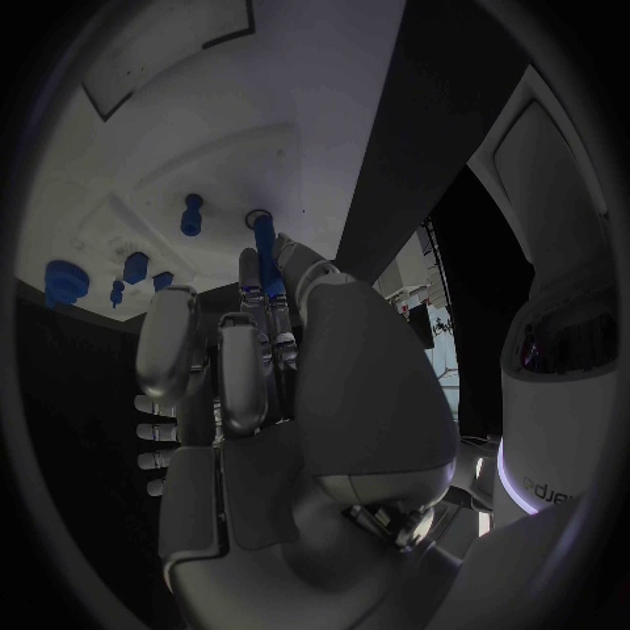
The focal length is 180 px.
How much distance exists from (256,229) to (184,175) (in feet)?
0.21

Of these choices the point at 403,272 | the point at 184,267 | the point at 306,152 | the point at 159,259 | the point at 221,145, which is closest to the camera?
the point at 221,145

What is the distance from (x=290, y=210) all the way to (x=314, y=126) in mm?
61

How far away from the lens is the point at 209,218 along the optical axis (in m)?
0.11

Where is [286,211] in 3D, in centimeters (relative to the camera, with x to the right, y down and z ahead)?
(-1.9, -6.7, 13.5)

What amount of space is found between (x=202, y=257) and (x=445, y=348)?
3679 mm

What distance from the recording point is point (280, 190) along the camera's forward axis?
0.374ft

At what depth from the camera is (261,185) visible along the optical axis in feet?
0.34

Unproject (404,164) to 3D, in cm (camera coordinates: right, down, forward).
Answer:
(8.0, -10.2, 11.6)

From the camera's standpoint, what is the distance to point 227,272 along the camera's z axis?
0.20m

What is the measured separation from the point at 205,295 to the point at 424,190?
30.9cm

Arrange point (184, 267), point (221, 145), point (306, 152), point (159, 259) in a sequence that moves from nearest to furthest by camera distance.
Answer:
point (221, 145) < point (306, 152) < point (159, 259) < point (184, 267)

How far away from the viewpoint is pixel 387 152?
0.345 feet

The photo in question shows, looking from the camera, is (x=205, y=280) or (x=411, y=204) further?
(x=205, y=280)

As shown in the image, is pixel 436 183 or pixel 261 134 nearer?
pixel 261 134

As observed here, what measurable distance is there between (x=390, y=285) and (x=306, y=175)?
5.385 ft

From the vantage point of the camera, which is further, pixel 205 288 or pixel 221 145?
pixel 205 288

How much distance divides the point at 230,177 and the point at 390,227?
0.19m

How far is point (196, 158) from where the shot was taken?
7.2 centimetres

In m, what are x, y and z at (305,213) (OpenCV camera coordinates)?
(-0.005, -0.073, 0.149)

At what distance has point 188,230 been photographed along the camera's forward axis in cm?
8.9

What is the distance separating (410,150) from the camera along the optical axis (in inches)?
4.06

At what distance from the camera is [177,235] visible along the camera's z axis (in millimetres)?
114
